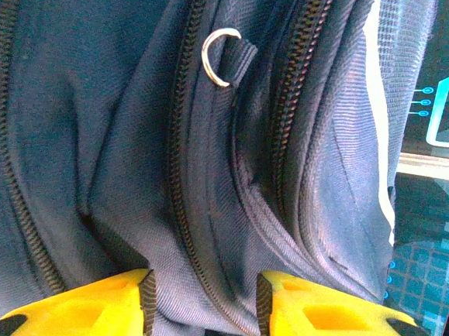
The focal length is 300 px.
| required lateral move for the zip at x=10, y=4 | left |
| the backpack at x=131, y=136 offset from the jaw tips along pointing direction | 16 mm |
| the backpack at x=131, y=136 lateral offset from jaws | 22 mm to the left |
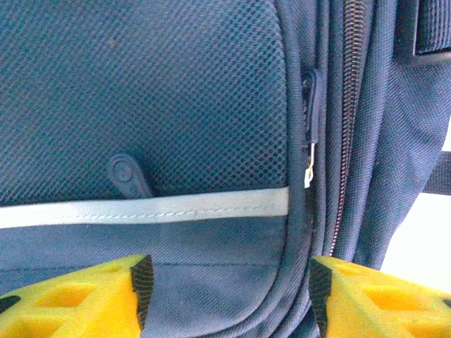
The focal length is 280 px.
| required lateral move for the side zipper at x=357, y=19 | right |
| the dark strap at x=439, y=183 offset from the jaw tips along pointing direction | 61 mm |
| the dark strap at x=439, y=183 lateral offset from jaws | 112 mm to the right |
